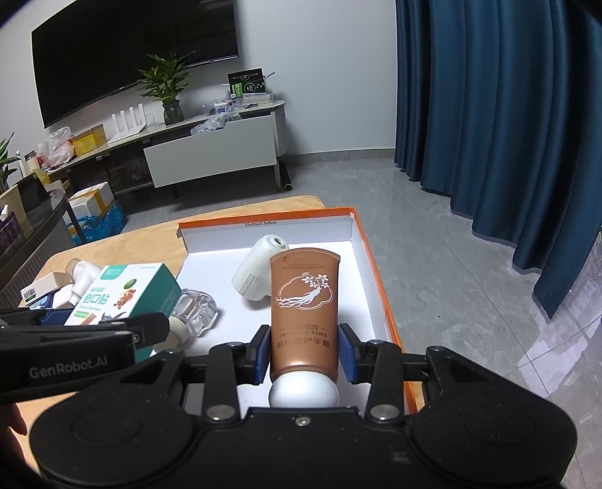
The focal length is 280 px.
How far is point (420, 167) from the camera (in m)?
1.38
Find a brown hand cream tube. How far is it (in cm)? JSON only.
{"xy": [304, 367], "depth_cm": 11.5}
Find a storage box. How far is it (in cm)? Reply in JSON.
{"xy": [86, 141], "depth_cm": 114.3}
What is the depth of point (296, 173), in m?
1.60
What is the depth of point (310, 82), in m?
1.37
